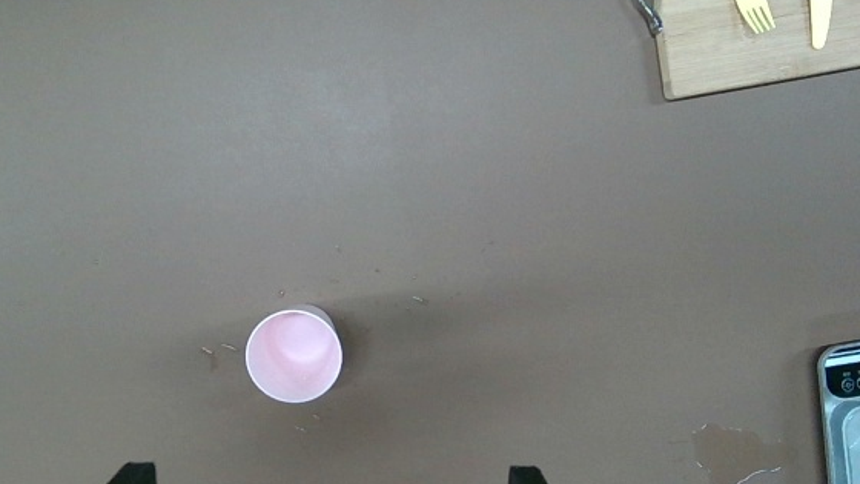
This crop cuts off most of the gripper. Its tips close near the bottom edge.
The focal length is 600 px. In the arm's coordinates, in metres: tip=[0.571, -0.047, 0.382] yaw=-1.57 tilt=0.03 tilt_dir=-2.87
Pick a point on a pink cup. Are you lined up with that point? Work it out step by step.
Pink cup: pixel (295, 346)
Going straight down, the gripper lands at: (359, 271)
Error right in the image ≈ -0.060 m
Error up in the image ≈ -0.068 m
Image right, in the arm's axes = (cos(yaw), sin(yaw)) = (cos(-1.57), sin(-1.57)) = (0.001, -1.000)
Image up, in the arm's axes = (-sin(yaw), cos(yaw)) = (1.000, 0.001)
Move = error right × image right + error up × image up = -0.060 × (0.001, -1.000) + (-0.068) × (1.000, 0.001) = (-0.068, 0.060) m
Goal = tip + move = (0.571, -0.047) + (-0.068, 0.060) = (0.503, 0.013) m
Length of the move = √((-0.068)² + 0.060²) = 0.091 m
Lined up (within 0.02 m)? 0.091 ≥ 0.02, so no
